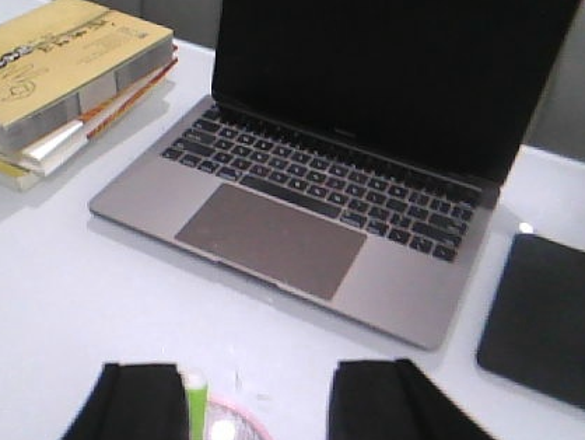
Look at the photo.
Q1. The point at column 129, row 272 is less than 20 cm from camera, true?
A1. No.

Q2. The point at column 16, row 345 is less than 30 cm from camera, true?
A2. No.

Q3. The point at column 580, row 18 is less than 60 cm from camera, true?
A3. No.

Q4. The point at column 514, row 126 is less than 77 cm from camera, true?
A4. Yes.

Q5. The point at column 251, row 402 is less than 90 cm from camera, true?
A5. Yes.

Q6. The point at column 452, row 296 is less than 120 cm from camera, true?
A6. Yes.

